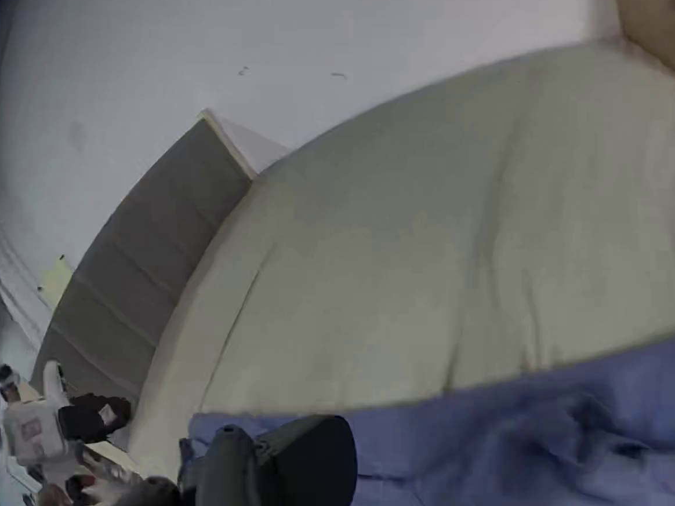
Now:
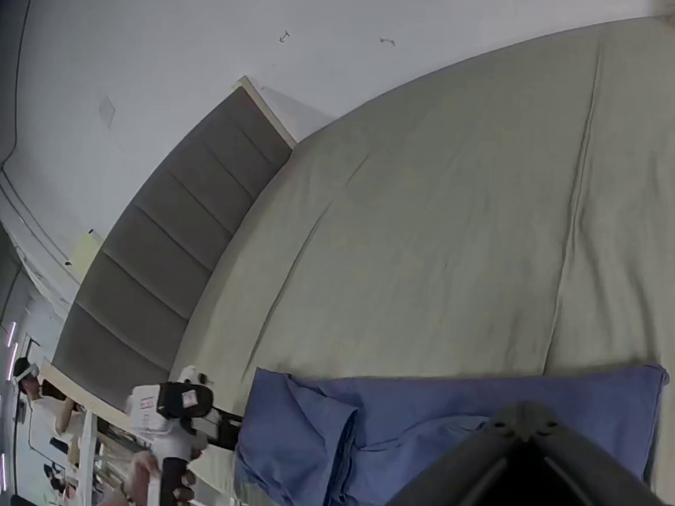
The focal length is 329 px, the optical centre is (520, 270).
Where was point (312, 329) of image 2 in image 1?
[260, 354]
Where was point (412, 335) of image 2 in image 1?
[340, 356]
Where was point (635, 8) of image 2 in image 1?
[575, 33]
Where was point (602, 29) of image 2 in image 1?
[541, 55]
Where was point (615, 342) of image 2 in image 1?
[507, 361]
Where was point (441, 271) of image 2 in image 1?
[366, 297]
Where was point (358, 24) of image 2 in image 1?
[311, 58]
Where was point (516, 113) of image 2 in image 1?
[446, 145]
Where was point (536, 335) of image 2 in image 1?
[440, 353]
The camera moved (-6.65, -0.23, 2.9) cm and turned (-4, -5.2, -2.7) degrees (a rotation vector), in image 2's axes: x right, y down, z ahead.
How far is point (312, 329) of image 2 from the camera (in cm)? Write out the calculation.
In image 1: (260, 354)
Lens distortion: too large to triangulate
Depth by eye ≈ 38.5 cm
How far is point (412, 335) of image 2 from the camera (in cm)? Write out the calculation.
In image 1: (340, 356)
Lens distortion: too large to triangulate
Depth by eye ≈ 32.8 cm
